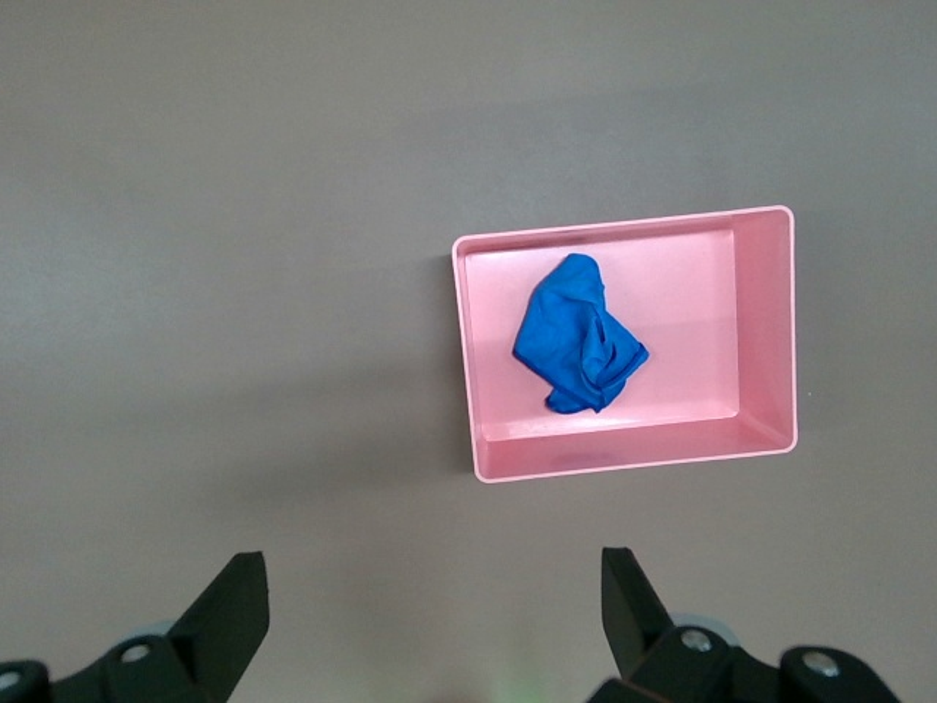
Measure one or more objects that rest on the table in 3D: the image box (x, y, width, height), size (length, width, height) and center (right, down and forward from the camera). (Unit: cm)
1. pink plastic bin: [452, 207, 346, 275], [32.2, 24.7, 8.1], [15.5, -0.9, 58.7] cm

